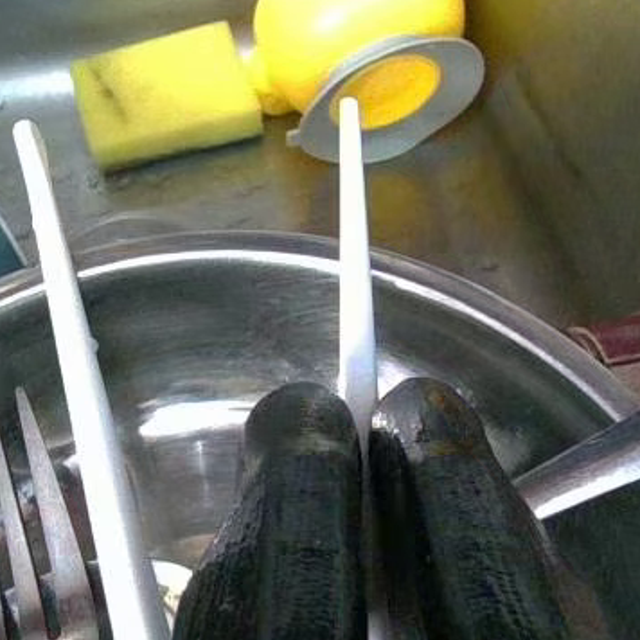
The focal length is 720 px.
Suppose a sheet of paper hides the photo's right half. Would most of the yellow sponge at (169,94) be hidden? no
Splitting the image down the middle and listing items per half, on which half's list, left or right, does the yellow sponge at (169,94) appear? left
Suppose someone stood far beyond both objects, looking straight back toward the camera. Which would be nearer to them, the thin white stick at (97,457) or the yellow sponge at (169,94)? the yellow sponge
